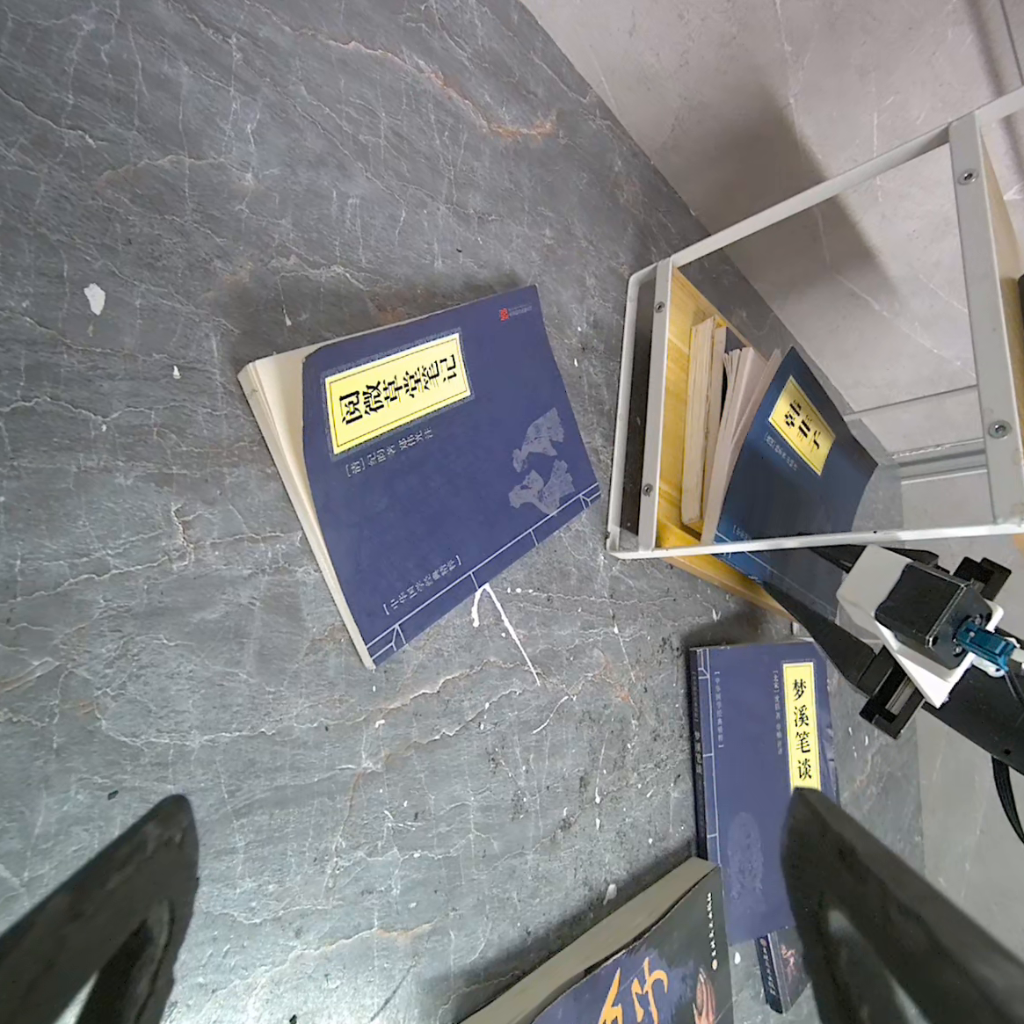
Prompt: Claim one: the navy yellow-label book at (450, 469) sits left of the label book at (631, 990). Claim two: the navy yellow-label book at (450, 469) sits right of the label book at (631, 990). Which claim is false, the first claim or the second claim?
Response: The second claim

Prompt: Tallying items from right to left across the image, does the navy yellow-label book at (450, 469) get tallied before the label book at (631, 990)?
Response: No

